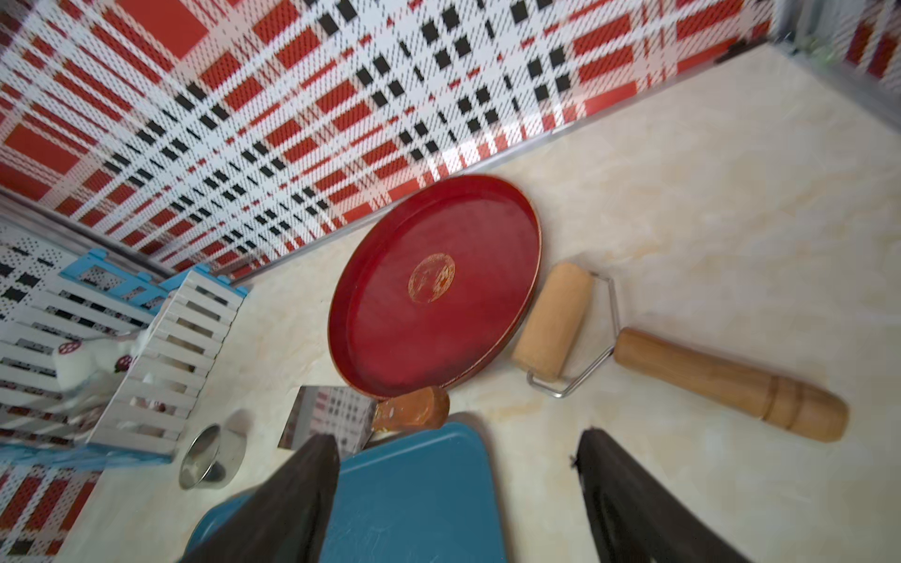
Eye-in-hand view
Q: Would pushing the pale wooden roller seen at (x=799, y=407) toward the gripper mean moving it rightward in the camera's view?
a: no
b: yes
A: a: no
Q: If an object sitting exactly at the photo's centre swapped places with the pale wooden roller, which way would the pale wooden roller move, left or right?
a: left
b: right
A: a: left
